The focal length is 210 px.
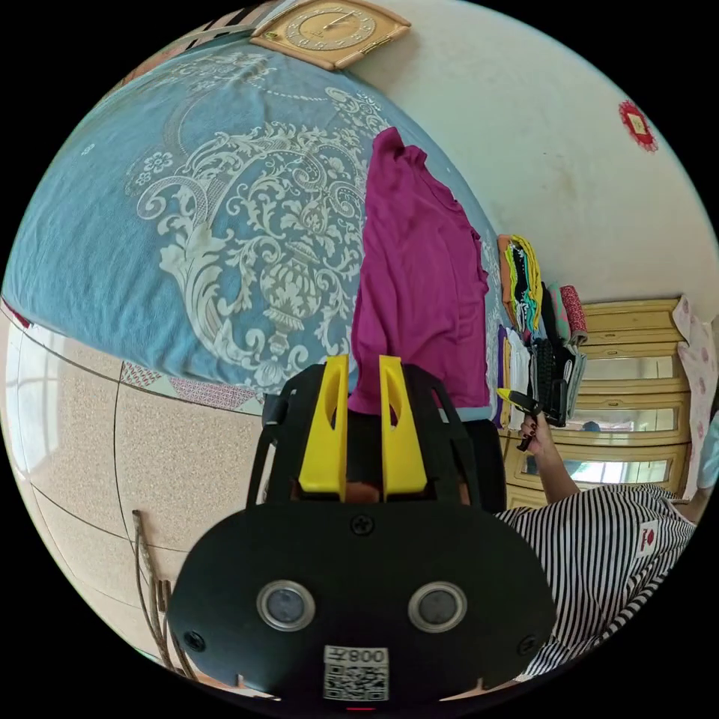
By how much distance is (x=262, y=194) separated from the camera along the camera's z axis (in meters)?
0.19

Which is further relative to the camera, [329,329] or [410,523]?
[329,329]

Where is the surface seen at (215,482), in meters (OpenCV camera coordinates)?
(-0.573, 0.446, 0.622)

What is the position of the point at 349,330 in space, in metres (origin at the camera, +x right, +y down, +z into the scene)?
(-0.018, -0.048, 0.272)

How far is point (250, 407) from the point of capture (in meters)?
0.72

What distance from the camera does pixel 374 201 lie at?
0.32m

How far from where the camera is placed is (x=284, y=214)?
0.22 metres

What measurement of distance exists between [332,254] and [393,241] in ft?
0.47

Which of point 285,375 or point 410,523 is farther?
point 285,375

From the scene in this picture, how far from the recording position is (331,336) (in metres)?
0.25

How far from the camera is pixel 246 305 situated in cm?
18.9

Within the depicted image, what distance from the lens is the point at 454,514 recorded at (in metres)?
0.05

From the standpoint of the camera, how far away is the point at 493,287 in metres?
0.79

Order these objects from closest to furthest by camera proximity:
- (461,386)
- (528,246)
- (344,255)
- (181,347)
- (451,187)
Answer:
(181,347) → (344,255) → (461,386) → (451,187) → (528,246)

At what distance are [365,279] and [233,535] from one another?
0.31m

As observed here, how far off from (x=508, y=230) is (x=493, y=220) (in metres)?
0.12

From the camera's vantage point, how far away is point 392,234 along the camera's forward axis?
13.43 inches

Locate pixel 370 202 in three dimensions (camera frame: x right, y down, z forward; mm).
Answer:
(13, -299, 315)

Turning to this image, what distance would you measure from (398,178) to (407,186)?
0.03 metres

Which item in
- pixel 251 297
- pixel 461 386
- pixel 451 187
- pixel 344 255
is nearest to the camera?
pixel 251 297

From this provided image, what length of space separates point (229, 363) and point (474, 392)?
568 mm

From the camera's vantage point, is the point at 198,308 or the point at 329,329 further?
the point at 329,329

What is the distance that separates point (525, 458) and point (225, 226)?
2.25 metres
